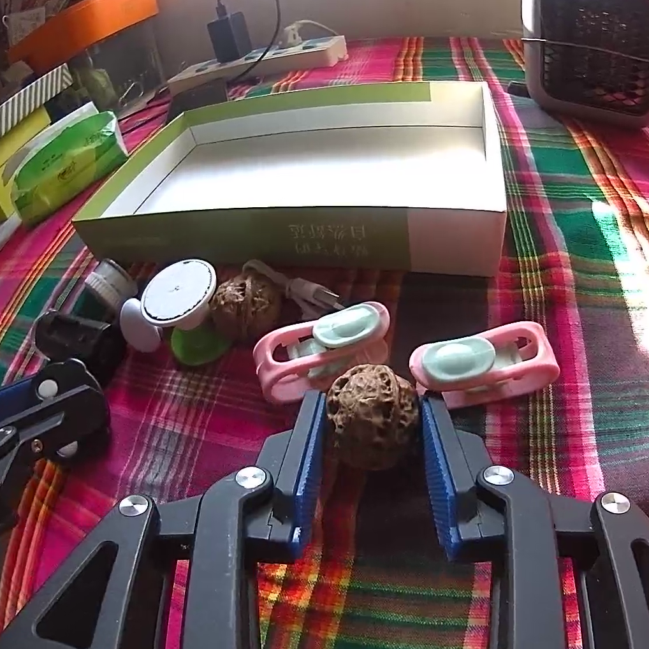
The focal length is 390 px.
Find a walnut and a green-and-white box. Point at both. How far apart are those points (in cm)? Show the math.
Walnut: pixel (373, 412), depth ~ 10.5 cm
Green-and-white box: pixel (387, 176), depth ~ 22.1 cm
Gap in the image plane ~ 10.4 cm
Depth gap = 22.1 - 10.5 = 11.6 cm
Distance = sqrt(gap in the image plane**2 + depth gap**2) = sqrt(10.4**2 + 11.6**2) = 15.6 cm
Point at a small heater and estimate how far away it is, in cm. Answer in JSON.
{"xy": [596, 23], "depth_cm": 18.9}
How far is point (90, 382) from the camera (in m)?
0.130
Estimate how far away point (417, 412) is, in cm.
11.1
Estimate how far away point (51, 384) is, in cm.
12.5
